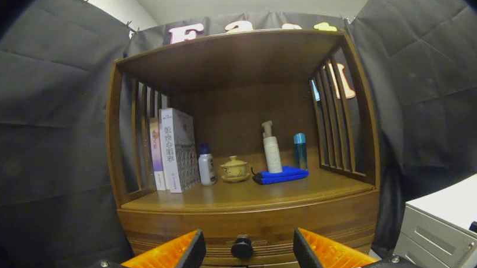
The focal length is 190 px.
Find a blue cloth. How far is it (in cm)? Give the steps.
Location: (290, 174)
Opposite edges: (253, 178), (305, 170)
Size in pixels = sqrt((305 - 253)^2 + (178 - 170)^2) = 53 px
True size ≈ 14.3 cm
Depth = focal length * true size / size in pixels = 190 * 14.3 / 53 = 51.3 cm
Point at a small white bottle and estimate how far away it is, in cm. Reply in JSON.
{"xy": [206, 168], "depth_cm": 53.0}
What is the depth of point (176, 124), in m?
0.480
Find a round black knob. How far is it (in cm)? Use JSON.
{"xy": [243, 250], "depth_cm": 26.9}
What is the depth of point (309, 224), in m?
0.304
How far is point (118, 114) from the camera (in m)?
0.356
